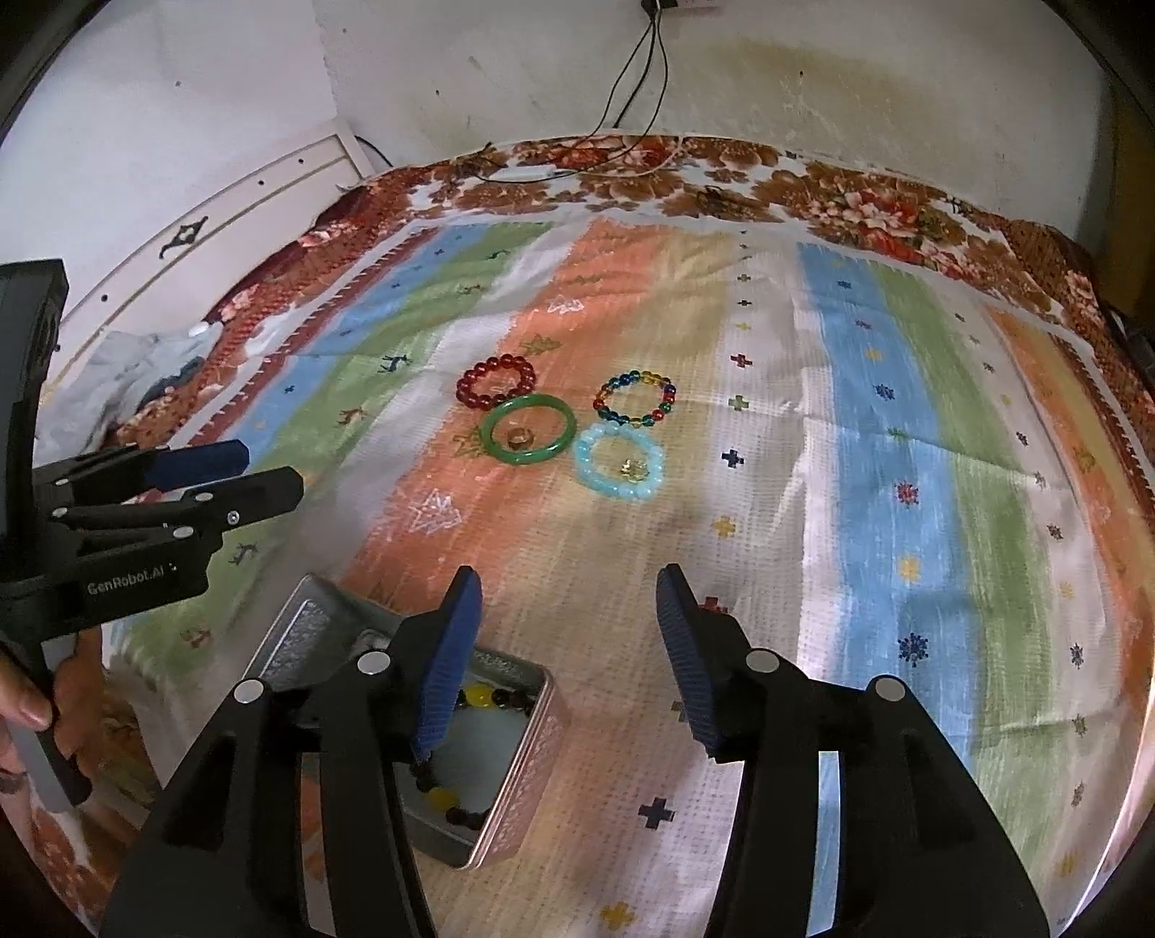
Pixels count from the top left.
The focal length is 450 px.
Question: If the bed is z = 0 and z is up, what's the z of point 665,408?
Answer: 0 mm

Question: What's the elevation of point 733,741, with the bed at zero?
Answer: 157 mm

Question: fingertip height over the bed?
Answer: 115 mm

